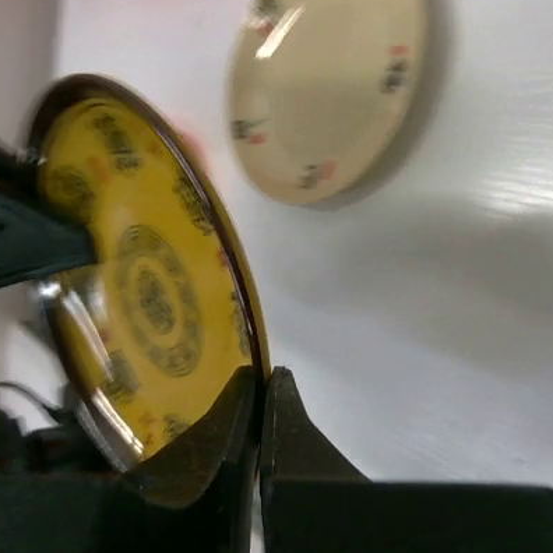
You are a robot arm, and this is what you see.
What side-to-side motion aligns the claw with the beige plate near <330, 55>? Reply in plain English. Close to 3.1 cm to the right.
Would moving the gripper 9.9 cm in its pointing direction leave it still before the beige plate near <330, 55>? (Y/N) Y.
